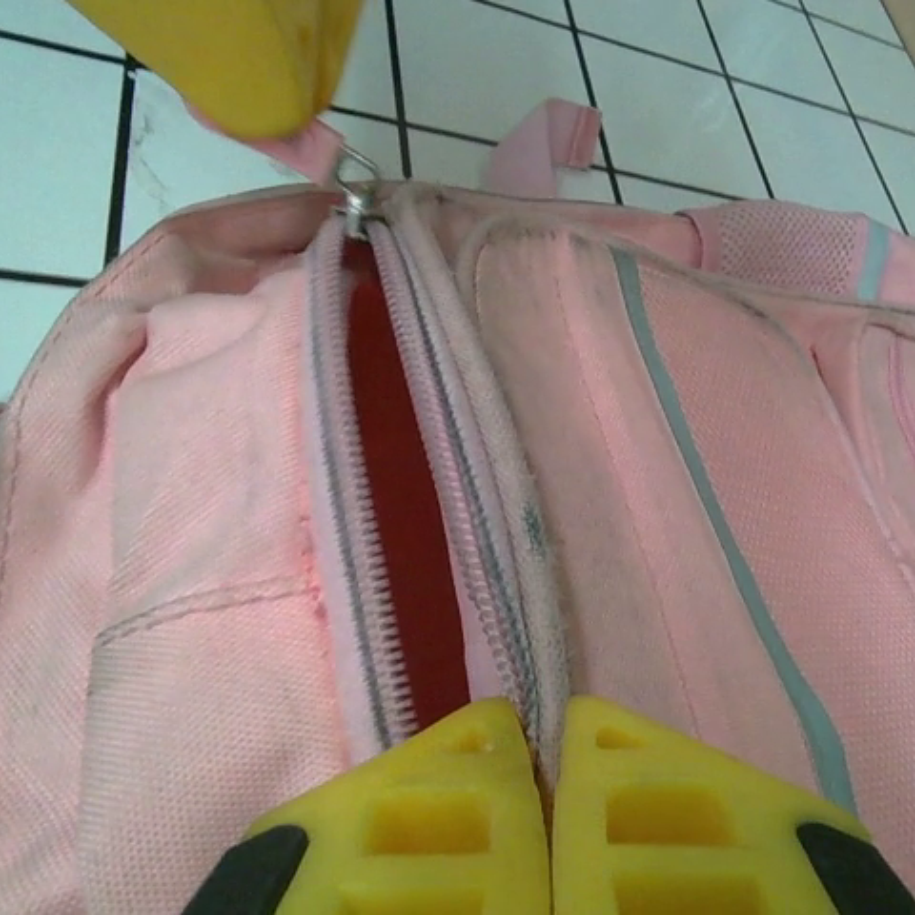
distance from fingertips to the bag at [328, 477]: 4.7 cm
